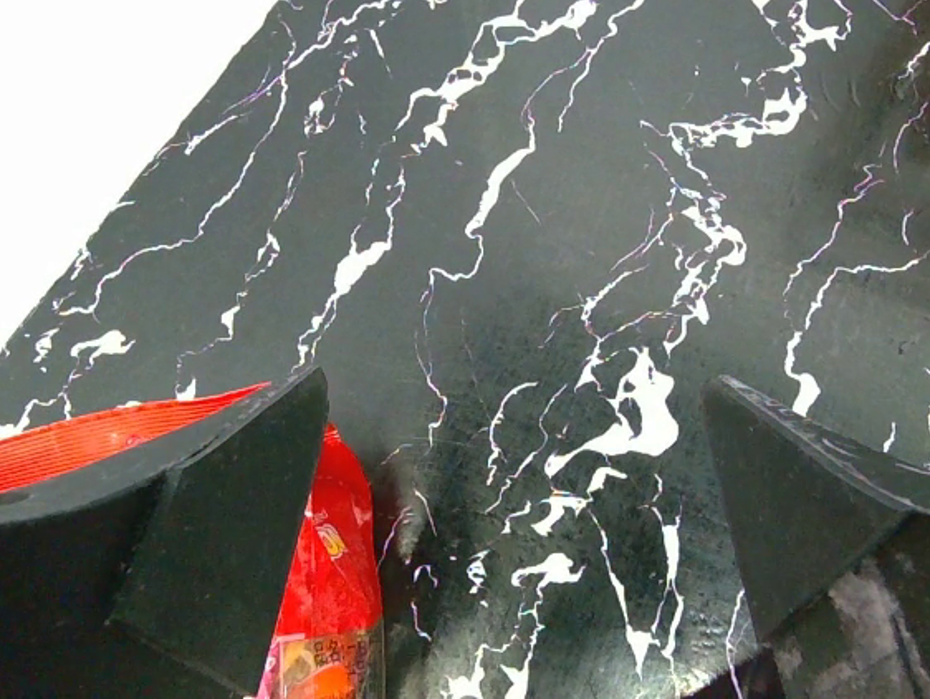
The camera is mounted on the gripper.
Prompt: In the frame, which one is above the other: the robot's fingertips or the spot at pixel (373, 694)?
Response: the robot's fingertips

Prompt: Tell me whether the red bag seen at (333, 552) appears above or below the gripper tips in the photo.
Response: below

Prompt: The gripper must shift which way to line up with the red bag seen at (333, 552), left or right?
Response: left

